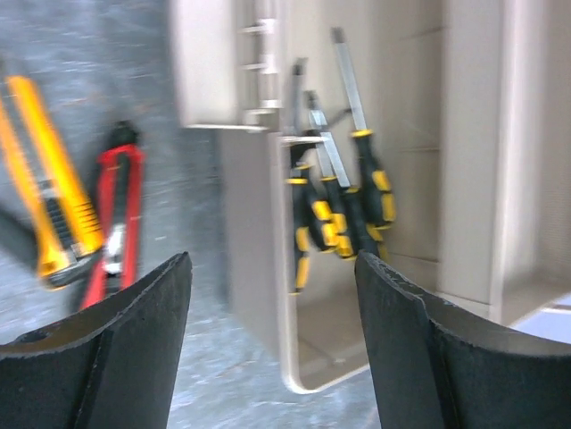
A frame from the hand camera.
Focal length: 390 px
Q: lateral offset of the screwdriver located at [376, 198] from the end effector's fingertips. 4.0 inches to the right.
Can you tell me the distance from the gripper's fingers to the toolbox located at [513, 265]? Approx. 12.1 inches.
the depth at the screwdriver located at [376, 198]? Approx. 15.2 inches.
